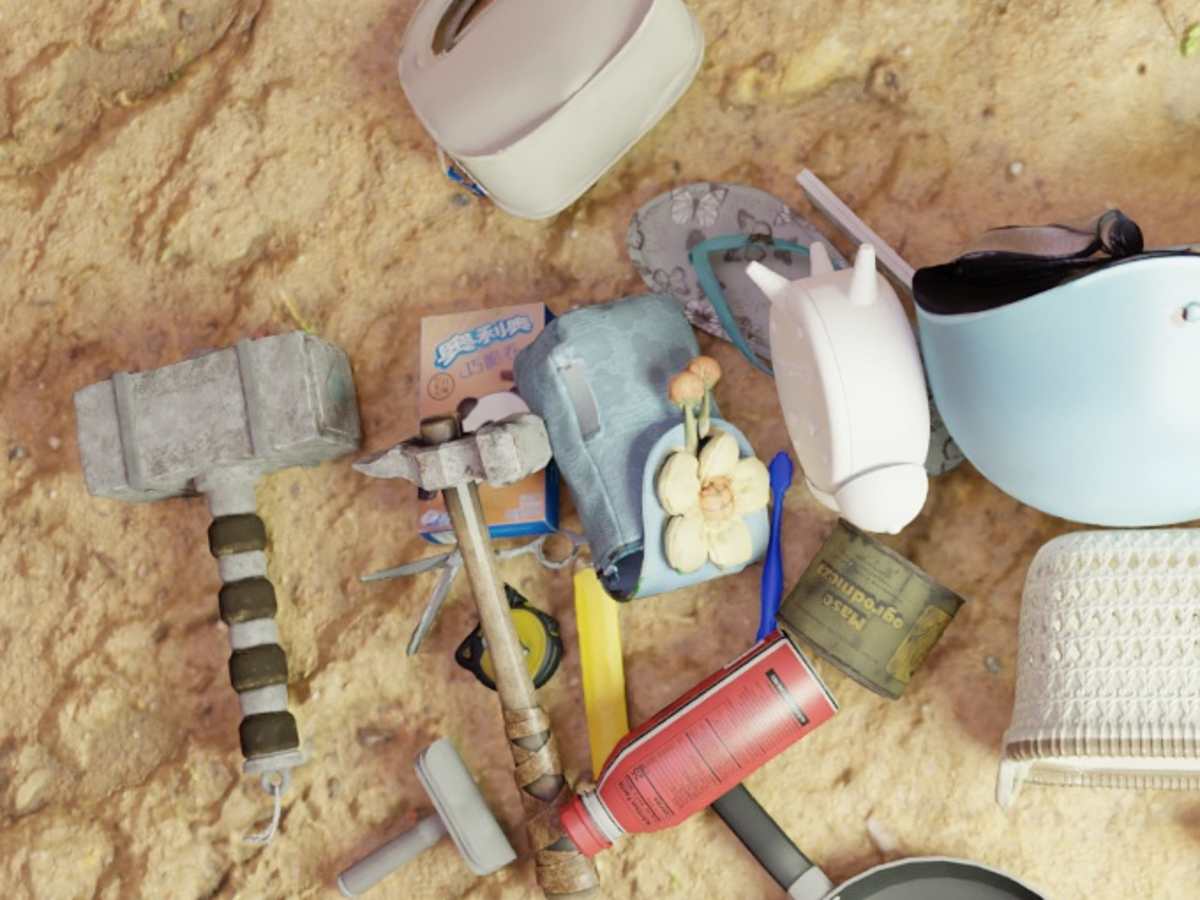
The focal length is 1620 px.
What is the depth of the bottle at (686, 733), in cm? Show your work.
Edge pixels: (571, 841), (814, 672)
True size parallel to the image plane ≈ 17.8 cm
Size in pixels = √((814 − 571)² + (841 − 672)²) = 296 px
Depth = focal length × true size / size in pixels = 1620 × 17.8 / 296 = 97.4 cm
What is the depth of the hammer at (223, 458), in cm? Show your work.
Edge pixels: (143, 370), (268, 841)
True size parallel to the image plane ≈ 32.1 cm
Size in pixels = √((268 − 143)² + (841 − 370)²) = 487 px
Depth = focal length × true size / size in pixels = 1620 × 32.1 / 487 = 106.8 cm
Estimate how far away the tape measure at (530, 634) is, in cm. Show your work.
Edge pixels: (546, 611), (485, 687)
True size parallel to the image plane ≈ 6.2 cm
Size in pixels = √((546 − 485)² + (687 − 611)²) = 97 px
Depth = focal length × true size / size in pixels = 1620 × 6.2 / 97 = 103.5 cm
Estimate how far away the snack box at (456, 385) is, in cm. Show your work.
Edge pixels: (481, 309), (493, 538)
True size parallel to the image plane ≈ 15.0 cm
Size in pixels = √((493 − 481)² + (538 − 309)²) = 229 px
Depth = focal length × true size / size in pixels = 1620 × 15.0 / 229 = 106.1 cm
